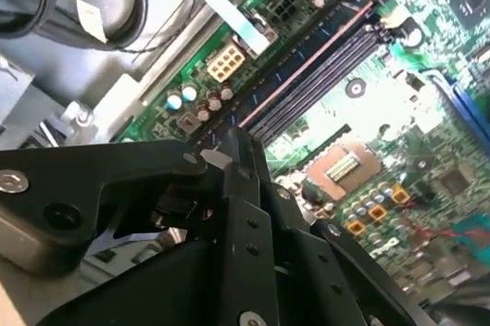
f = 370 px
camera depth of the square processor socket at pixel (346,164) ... 9 inches
